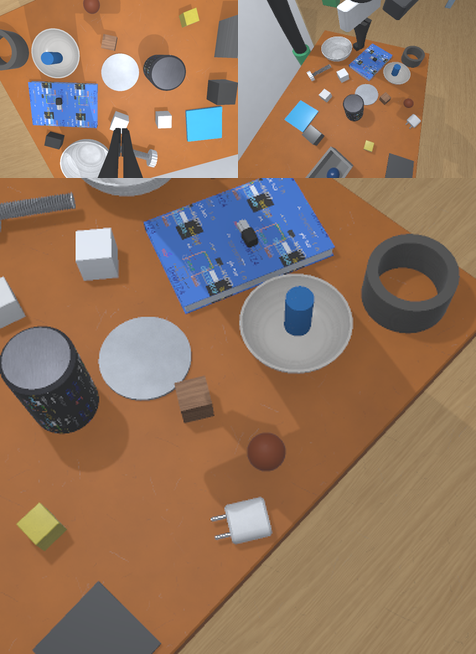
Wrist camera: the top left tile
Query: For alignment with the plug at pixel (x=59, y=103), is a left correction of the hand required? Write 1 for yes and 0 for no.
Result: 1
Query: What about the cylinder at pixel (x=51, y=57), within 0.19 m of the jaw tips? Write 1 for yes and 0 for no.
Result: 0
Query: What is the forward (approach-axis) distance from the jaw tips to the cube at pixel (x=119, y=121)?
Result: Approximately 23.4 cm.
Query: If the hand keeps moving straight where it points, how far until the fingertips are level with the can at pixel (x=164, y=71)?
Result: Approximately 16.4 cm.
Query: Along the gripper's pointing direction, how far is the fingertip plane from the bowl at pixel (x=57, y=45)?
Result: Approximately 27.2 cm.
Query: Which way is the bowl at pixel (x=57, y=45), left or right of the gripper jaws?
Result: Left.
